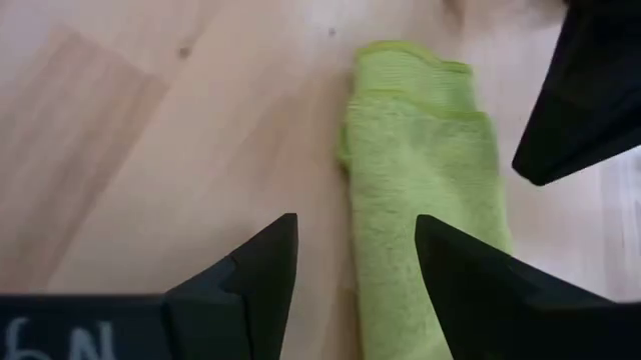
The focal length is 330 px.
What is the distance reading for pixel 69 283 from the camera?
0.297 feet

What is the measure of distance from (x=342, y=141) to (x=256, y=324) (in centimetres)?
9.4

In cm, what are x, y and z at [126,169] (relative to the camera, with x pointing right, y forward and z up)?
(-6.2, 10.3, 0.4)

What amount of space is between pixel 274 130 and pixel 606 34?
13.5 centimetres

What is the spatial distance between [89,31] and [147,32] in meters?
0.017

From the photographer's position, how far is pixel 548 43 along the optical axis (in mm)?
335

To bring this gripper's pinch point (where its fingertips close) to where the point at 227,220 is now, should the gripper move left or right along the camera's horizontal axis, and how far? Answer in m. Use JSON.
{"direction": "left", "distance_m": 0.045}

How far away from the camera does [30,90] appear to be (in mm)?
93

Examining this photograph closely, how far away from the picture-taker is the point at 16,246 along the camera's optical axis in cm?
8.6

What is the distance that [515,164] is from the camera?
0.502 ft

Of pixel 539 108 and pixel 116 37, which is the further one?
pixel 539 108

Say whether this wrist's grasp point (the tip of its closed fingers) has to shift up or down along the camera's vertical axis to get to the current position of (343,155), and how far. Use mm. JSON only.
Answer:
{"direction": "up", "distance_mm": 30}

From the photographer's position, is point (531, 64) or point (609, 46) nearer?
point (609, 46)

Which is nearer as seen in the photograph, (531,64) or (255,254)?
(255,254)

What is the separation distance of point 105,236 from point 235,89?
69mm

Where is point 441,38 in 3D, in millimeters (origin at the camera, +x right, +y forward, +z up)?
(81, 222, 97)

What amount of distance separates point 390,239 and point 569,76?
102 millimetres

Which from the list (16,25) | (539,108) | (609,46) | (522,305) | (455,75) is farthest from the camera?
(455,75)

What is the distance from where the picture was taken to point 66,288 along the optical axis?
3.54 inches

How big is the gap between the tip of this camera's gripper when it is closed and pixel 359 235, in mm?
29

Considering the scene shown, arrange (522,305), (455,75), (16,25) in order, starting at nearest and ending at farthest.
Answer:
1. (522,305)
2. (16,25)
3. (455,75)

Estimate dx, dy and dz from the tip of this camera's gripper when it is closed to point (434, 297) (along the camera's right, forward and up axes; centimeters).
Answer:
(1.9, -2.2, -1.3)

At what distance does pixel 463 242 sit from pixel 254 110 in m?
0.091

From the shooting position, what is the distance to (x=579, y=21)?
13.3 centimetres

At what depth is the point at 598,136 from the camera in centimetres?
13.7

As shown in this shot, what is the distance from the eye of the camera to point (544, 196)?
268 millimetres

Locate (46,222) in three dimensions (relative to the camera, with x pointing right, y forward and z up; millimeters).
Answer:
(-77, 90, -12)
